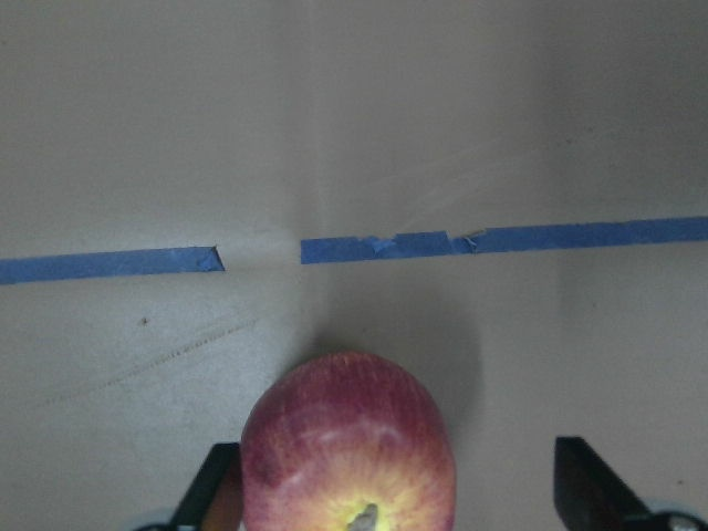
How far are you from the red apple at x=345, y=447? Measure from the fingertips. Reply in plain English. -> Looks like 0.019 metres.
